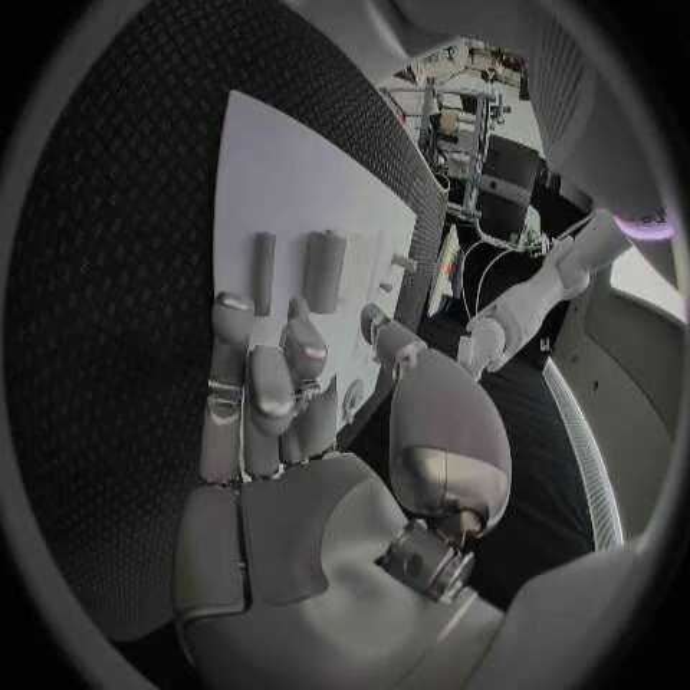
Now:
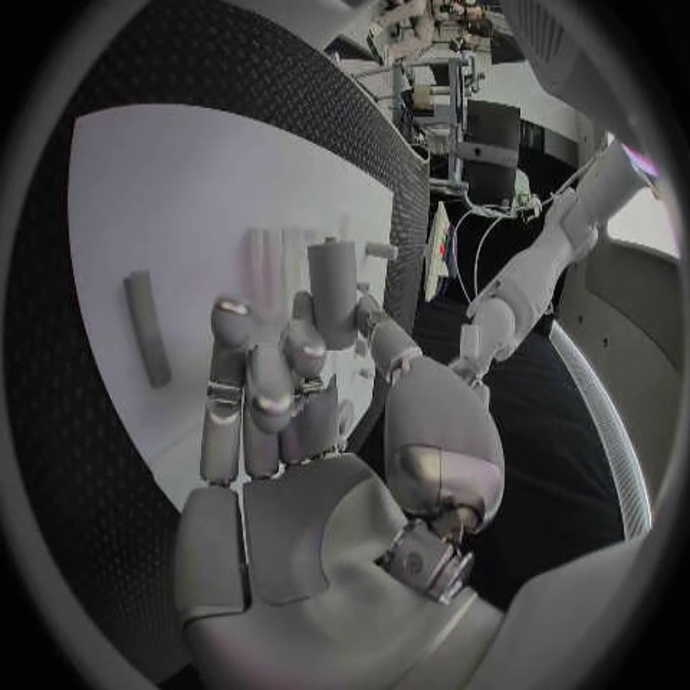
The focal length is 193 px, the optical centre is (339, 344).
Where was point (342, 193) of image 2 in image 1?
[382, 212]
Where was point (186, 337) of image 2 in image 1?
[275, 290]
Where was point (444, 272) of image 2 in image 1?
[449, 291]
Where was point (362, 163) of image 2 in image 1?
[397, 190]
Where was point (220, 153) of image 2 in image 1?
[317, 167]
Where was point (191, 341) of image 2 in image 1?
[278, 294]
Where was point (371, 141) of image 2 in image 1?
[406, 172]
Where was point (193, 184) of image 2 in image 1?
[299, 185]
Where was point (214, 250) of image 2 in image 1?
[304, 235]
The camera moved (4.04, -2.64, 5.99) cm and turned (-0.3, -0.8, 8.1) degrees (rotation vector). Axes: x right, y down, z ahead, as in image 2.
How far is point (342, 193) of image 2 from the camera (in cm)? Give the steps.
Same point in image 1: (382, 212)
Lens distortion: too large to triangulate
Depth by eye ≈ 19.3 cm
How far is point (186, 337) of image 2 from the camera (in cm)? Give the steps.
Same point in image 1: (275, 290)
Lens distortion: too large to triangulate
Depth by eye ≈ 10.0 cm
